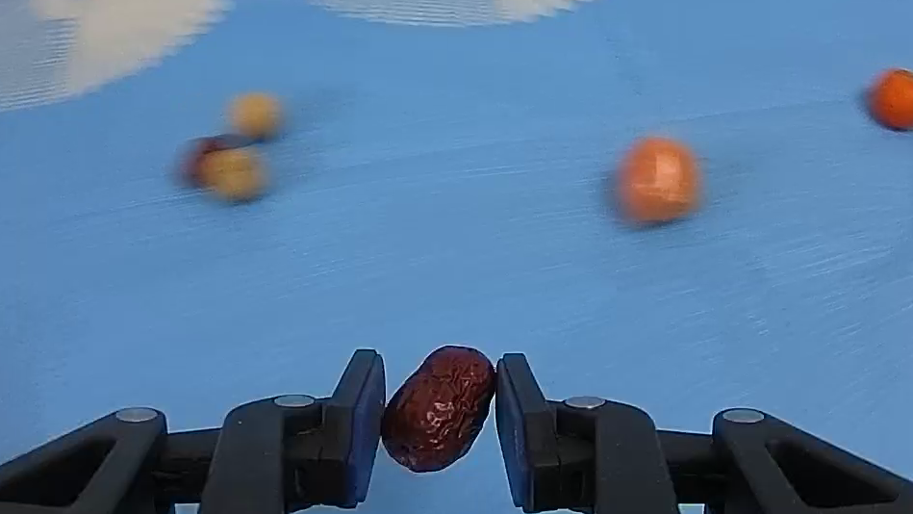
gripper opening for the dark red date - 1.7 centimetres.
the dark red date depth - 12.7 centimetres.
